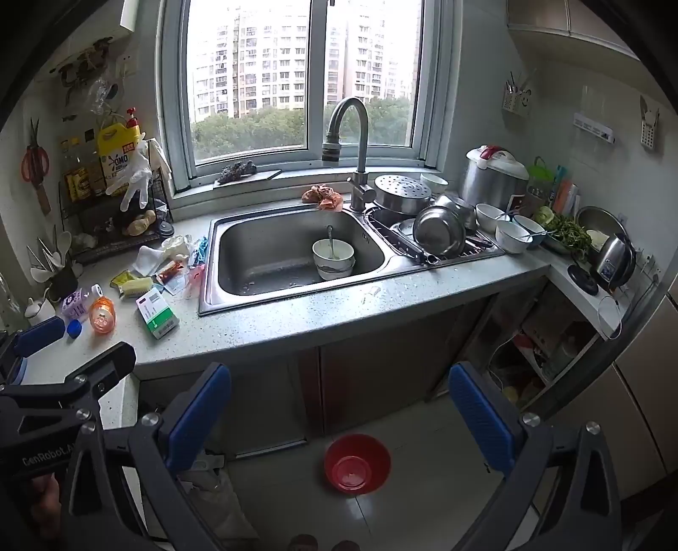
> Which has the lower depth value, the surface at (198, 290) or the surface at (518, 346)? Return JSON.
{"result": "surface at (198, 290)"}
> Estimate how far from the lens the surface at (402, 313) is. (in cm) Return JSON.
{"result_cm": 47}
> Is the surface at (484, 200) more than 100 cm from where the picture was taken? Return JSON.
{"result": false}
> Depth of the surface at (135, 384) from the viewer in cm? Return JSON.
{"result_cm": 33}
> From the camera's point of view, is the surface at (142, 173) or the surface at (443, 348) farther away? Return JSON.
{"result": "surface at (443, 348)"}
